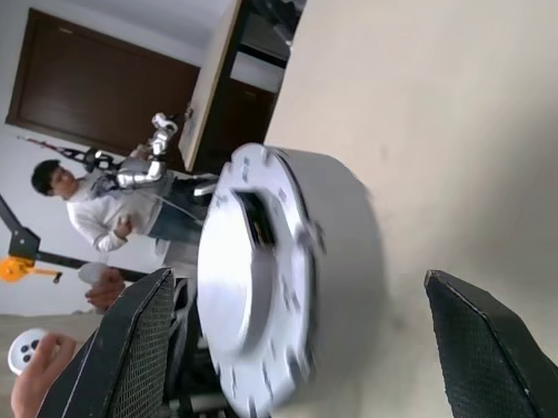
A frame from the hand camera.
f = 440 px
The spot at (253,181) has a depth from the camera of 0.13 m.
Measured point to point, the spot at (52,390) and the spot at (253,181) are 0.08 m apart.
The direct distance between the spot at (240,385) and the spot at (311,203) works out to 0.06 m.
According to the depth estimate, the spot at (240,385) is 0.13 m from the camera.
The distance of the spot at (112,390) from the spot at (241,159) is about 0.09 m.
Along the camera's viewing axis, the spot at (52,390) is 0.06 m out.
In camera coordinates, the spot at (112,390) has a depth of 0.06 m.
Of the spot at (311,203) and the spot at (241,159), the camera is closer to the spot at (311,203).
